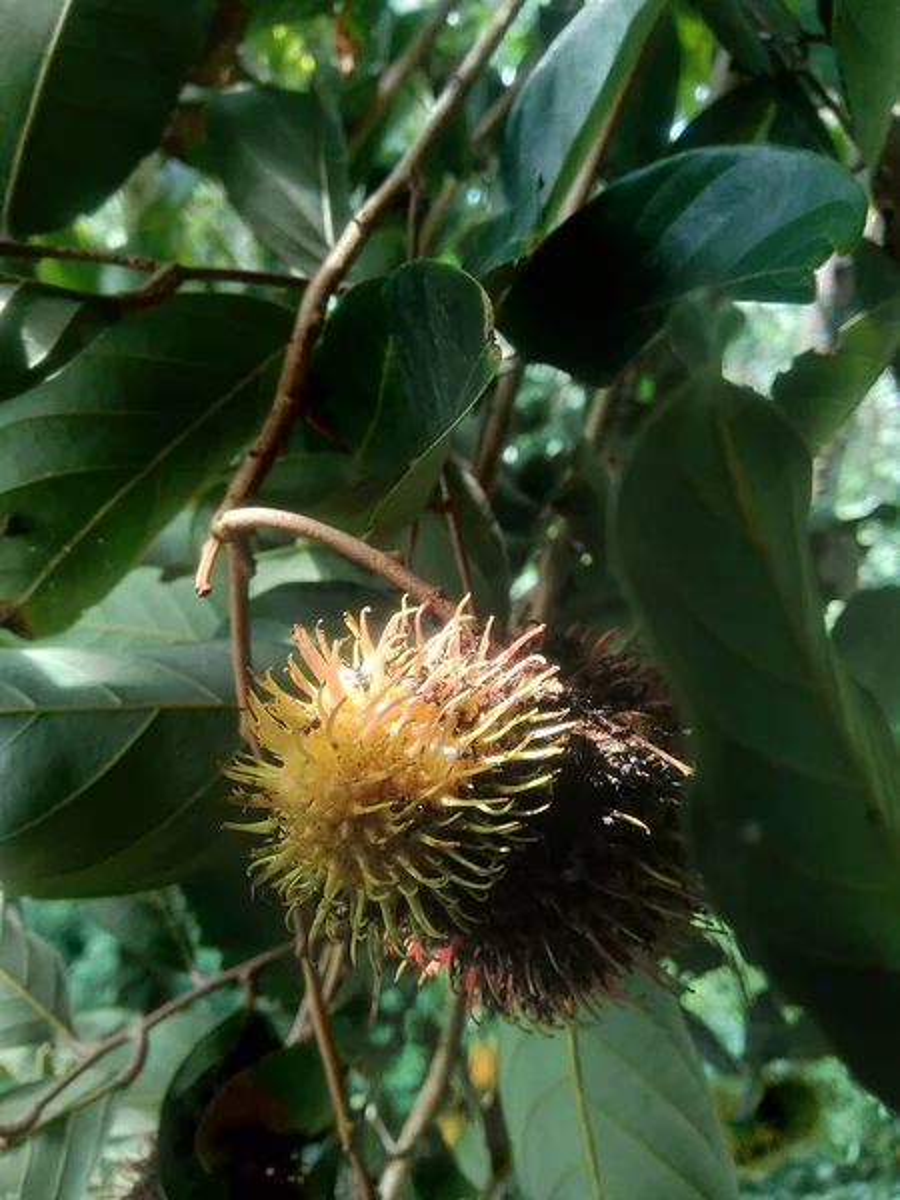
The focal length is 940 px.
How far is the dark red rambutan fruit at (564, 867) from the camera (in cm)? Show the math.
Opposite edges: (646, 664), (493, 1013)
True size ~ 6.3 cm
Size in pixels = sqrt((646 - 493)**2 + (1013 - 664)**2) = 381 px
Distance from the camera = focal length * true size / size in pixels = 940 * 6.3 / 381 = 15.5 cm
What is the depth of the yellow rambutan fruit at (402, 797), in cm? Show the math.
Opposite edges: (402, 599), (400, 954)
True size ~ 5.6 cm
Size in pixels = sqrt((402 - 400)**2 + (954 - 599)**2) = 355 px
Distance from the camera = focal length * true size / size in pixels = 940 * 5.6 / 355 = 14.8 cm
